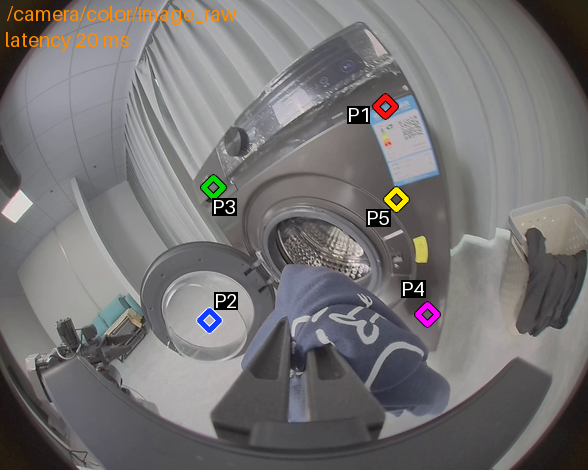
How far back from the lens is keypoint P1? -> Roughly 15.3 centimetres.
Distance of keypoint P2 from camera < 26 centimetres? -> no
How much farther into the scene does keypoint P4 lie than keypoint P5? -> Roughly 7.9 centimetres.
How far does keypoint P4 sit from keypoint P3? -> It's about 64.8 centimetres.
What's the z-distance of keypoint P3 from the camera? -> Looks like 39.9 centimetres.
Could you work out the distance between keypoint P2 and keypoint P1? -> Around 67.1 centimetres, point to point.
